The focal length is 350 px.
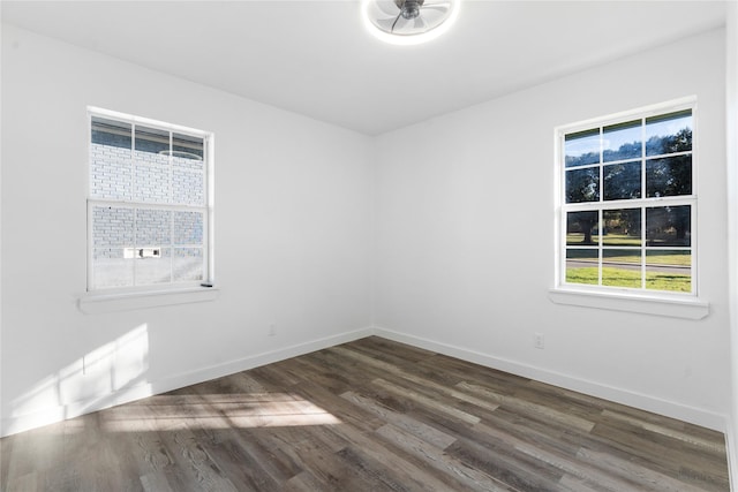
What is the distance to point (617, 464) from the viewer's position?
210cm

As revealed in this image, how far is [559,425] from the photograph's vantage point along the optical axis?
252 centimetres

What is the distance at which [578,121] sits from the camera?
10.1 ft

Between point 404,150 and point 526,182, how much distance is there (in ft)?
5.47

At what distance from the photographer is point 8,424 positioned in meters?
2.39

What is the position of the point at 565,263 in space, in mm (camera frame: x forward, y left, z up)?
(3281, -1829, -161)

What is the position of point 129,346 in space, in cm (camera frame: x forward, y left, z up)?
(290, 197, -82)

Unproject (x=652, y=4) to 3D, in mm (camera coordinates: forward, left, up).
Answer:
(2211, -1775, 1518)

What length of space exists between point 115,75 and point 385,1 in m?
2.23

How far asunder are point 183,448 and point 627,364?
3.33m

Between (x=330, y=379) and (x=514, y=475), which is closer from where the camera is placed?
(x=514, y=475)

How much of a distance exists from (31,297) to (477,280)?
3764mm

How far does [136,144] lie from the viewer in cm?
302

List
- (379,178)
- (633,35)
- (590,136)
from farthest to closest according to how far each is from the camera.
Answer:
(379,178), (590,136), (633,35)

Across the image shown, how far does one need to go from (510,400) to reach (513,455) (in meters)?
0.78

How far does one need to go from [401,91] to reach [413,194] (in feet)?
4.32

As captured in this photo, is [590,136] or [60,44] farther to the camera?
[590,136]

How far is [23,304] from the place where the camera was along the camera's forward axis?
245 centimetres

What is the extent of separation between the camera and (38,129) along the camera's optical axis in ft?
8.21

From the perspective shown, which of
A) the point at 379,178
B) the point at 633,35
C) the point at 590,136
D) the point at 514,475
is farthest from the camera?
the point at 379,178

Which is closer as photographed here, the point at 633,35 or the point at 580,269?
the point at 633,35

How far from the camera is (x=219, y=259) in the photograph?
3432mm

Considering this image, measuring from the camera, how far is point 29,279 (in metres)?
2.47
